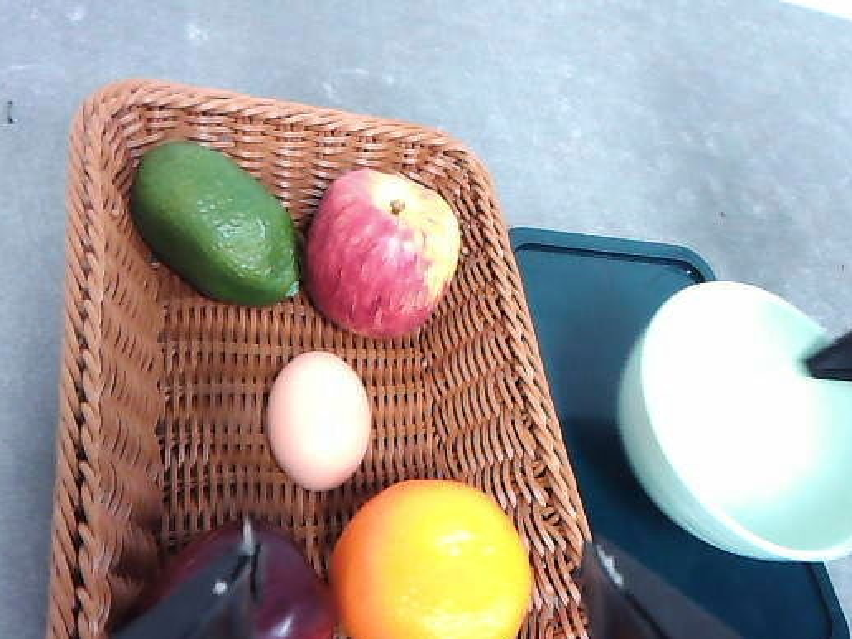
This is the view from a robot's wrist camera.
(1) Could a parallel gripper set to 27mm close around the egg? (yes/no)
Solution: no
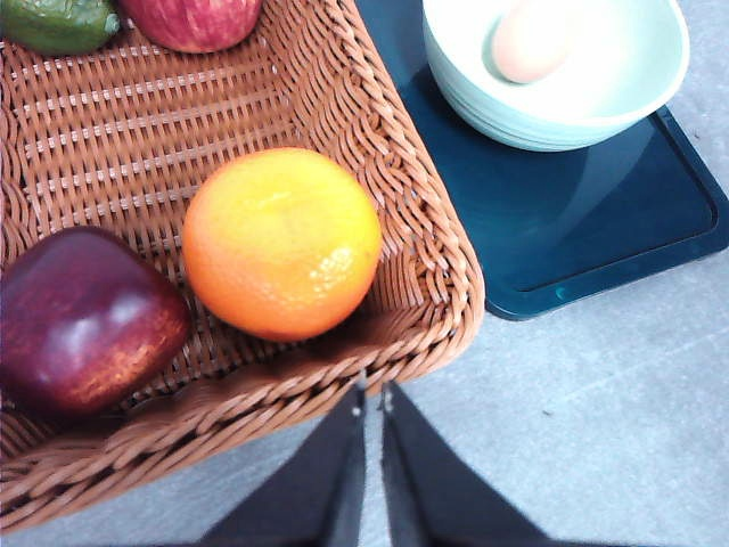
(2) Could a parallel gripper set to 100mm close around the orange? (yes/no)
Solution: yes
